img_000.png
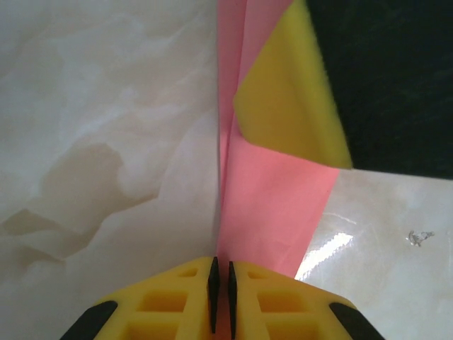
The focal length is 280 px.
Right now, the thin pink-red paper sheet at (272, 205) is 29 mm from the gripper tips.
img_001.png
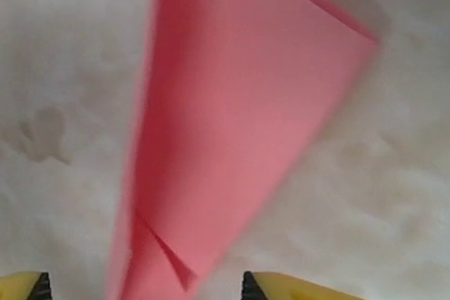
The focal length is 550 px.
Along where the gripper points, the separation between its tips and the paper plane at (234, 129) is 84 mm.
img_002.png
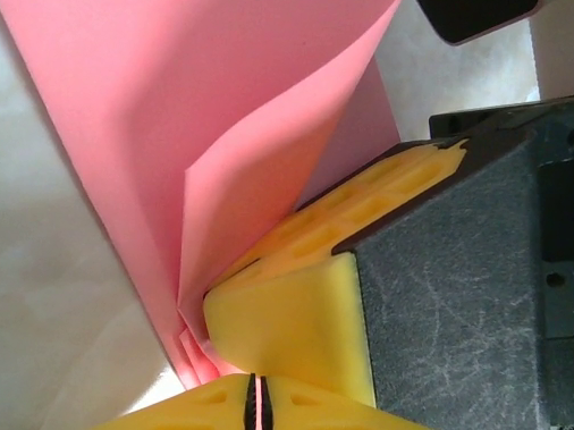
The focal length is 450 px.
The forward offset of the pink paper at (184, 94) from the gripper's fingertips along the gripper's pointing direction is 30 mm.
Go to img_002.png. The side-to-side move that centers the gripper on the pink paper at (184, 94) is 17 mm left.
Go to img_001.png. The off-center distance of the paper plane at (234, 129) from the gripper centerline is 29 mm right.
